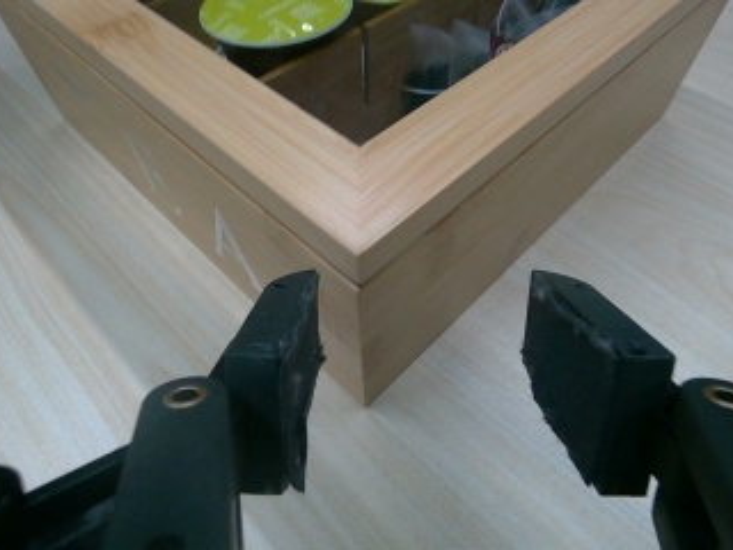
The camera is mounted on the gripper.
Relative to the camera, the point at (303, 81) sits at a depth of 17.1 cm.
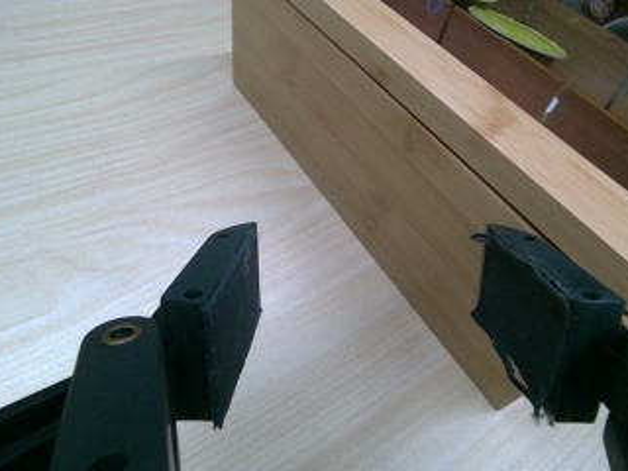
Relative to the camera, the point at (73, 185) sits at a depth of 20.1 cm.
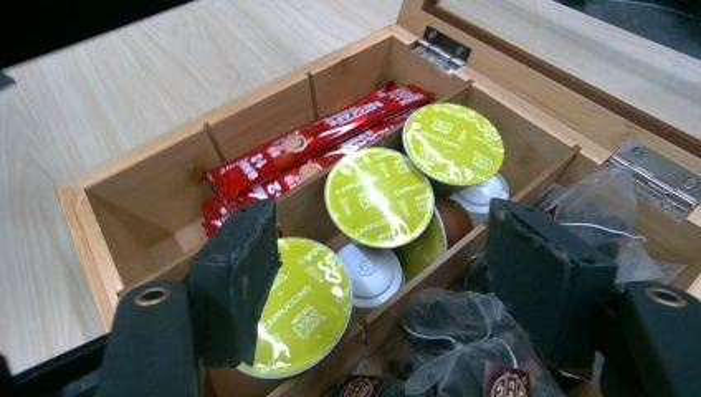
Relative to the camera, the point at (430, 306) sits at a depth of 15.3 cm.
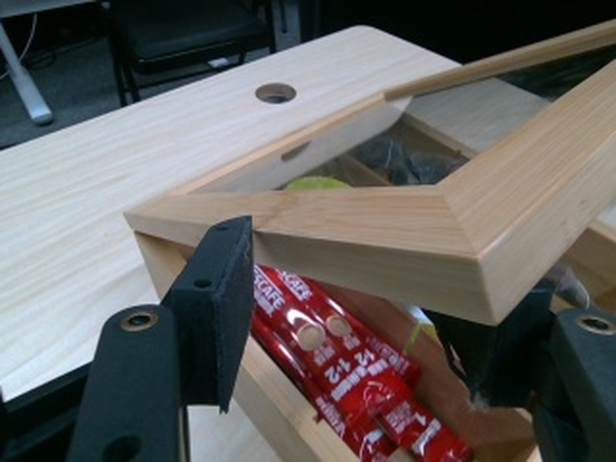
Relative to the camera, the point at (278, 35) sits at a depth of 199.6 cm.
